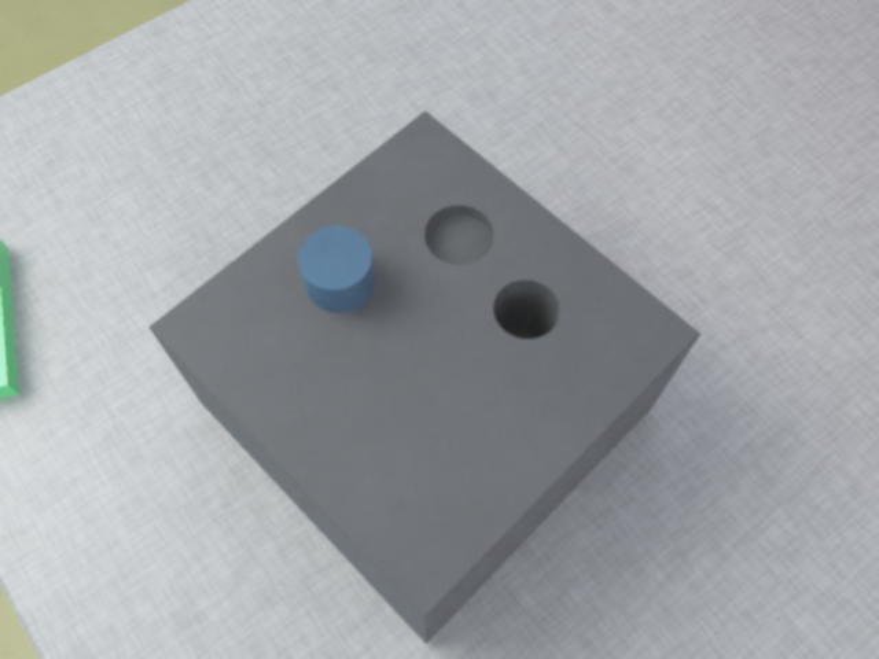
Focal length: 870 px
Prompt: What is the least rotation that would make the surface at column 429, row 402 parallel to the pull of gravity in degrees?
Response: 90

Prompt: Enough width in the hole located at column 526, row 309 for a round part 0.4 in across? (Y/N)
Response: Y

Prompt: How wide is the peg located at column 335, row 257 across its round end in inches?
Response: 0.9

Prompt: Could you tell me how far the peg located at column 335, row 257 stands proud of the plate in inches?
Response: 0.7

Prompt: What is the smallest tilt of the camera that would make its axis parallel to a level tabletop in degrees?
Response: 65

